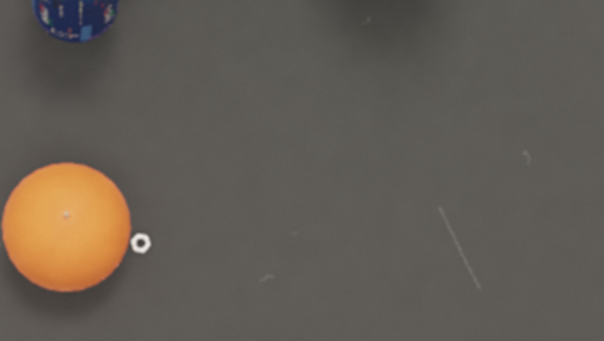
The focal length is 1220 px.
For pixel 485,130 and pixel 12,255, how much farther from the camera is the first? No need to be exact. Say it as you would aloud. four inches
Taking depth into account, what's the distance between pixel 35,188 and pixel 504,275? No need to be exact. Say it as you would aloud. eleven inches
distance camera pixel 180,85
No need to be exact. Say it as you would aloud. twenty-nine inches
